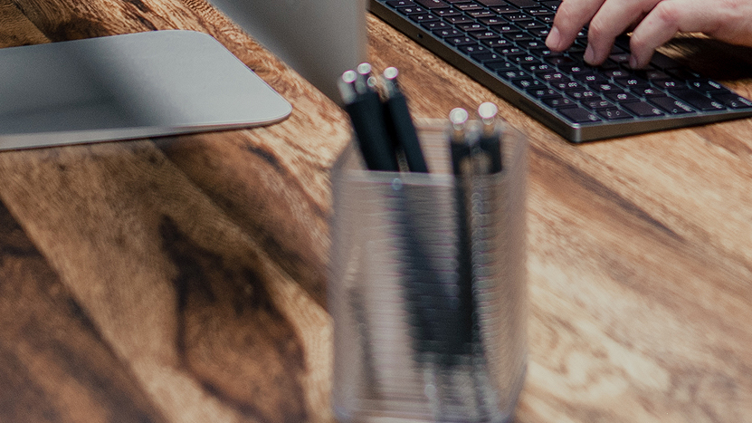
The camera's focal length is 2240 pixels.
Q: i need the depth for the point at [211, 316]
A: 0.829 m.
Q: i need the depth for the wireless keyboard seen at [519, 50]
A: 1.095 m.
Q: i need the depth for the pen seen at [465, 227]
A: 0.751 m.
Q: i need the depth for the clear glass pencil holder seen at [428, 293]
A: 0.757 m.
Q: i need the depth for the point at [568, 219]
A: 0.908 m.
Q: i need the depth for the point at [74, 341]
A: 0.809 m.
